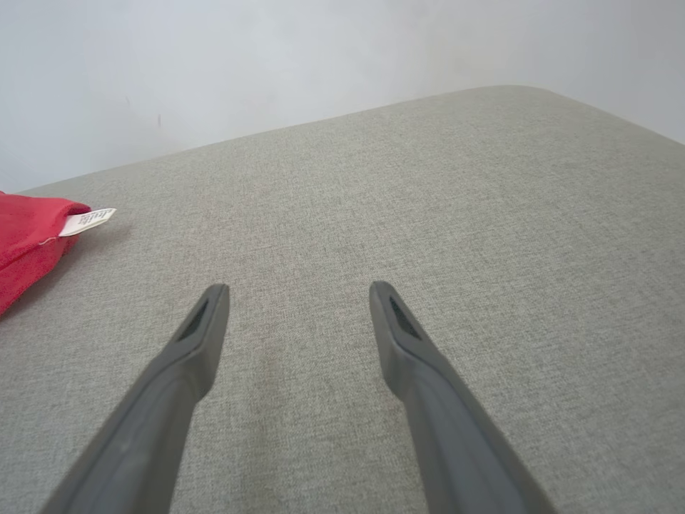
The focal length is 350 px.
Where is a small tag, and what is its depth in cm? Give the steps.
Pixel: (80, 222)
Edge pixels: (63, 227), (112, 215)
Size in pixels = √((112 - 63)² + (227 - 215)²) = 50 px
Physical size ≈ 3.2 cm
Depth = focal length · physical size / size in pixels = 350 · 3.2 / 50 = 22.4 cm
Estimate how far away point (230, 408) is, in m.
0.144
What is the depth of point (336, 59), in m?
0.513
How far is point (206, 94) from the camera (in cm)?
52.3
